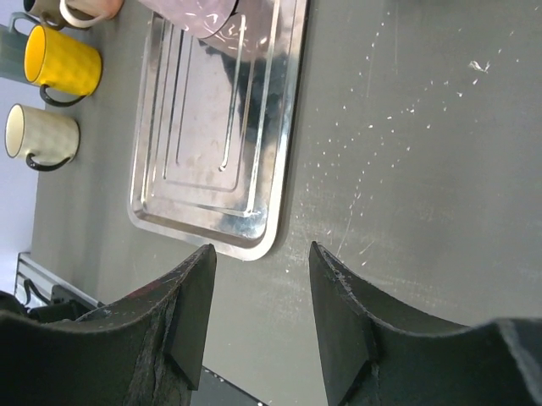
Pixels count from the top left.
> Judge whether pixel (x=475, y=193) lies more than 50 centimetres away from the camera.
No
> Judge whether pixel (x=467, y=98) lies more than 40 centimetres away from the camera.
No
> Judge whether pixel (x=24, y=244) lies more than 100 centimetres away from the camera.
No
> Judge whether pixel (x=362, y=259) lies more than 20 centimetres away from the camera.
Yes
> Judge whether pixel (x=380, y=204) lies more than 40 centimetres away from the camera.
No
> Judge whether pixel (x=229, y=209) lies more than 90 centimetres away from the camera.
No
